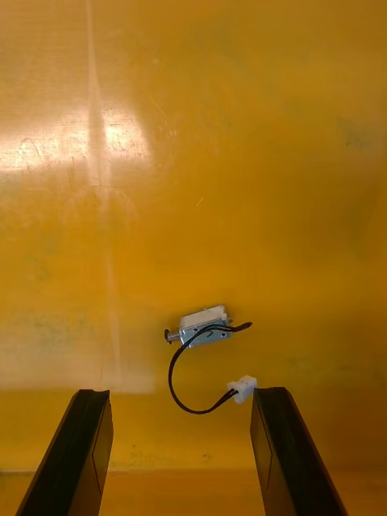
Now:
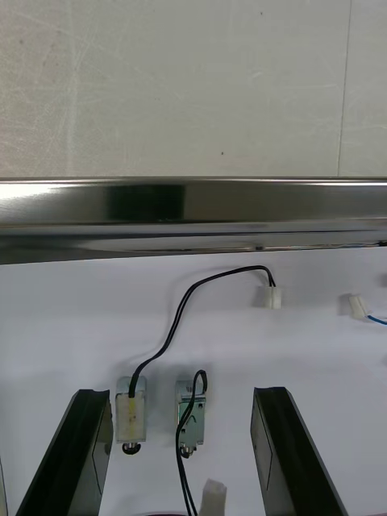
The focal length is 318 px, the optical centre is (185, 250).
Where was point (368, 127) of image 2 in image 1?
out of view
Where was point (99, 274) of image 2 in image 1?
out of view
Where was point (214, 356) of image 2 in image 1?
out of view
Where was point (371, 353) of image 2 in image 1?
out of view
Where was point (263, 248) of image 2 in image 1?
out of view
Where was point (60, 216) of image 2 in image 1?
out of view
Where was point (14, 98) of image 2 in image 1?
out of view
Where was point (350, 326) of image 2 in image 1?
out of view
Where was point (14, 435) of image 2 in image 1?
out of view
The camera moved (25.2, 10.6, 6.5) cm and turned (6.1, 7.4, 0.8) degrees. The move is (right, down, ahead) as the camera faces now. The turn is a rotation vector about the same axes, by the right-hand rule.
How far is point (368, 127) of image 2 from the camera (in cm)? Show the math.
In image 1: out of view, so can't triangulate
Depth ~ 11.6 cm
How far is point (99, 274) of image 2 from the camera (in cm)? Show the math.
In image 1: out of view, so can't triangulate
Depth ~ 11.1 cm
